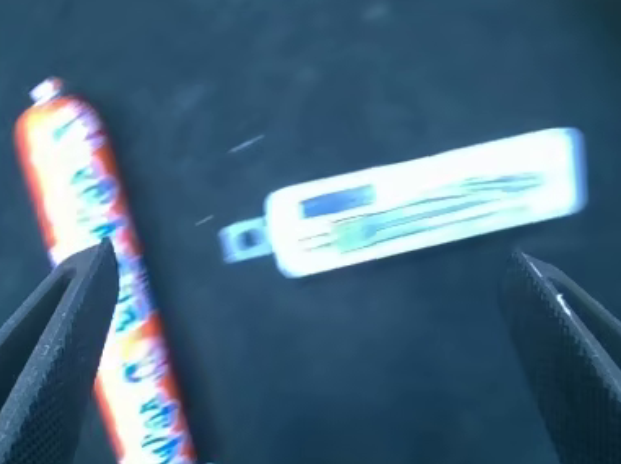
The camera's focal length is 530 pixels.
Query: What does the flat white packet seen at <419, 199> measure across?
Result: The flat white packet seen at <419, 199>: about 3.7 cm.
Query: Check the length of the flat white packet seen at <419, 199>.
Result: Estimated 14.1 cm.
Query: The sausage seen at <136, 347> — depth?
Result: Roughly 20.3 cm.
